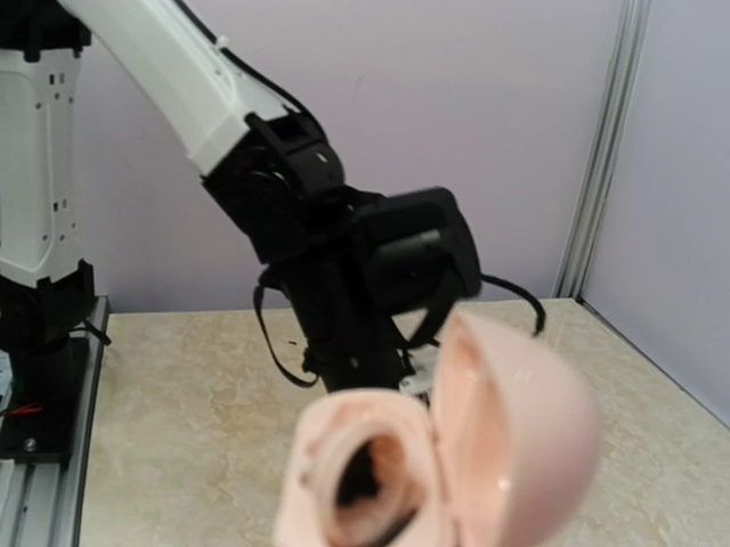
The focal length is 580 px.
**Checking: how far is point 316,23 from my camera right now, in cm?**
About 68.1 cm.

**Point 41,56 or point 582,340: which one is farther away from the camera?**
Point 582,340.

**More than 100 cm between the camera and point 128,112? Answer yes or no.**
No.

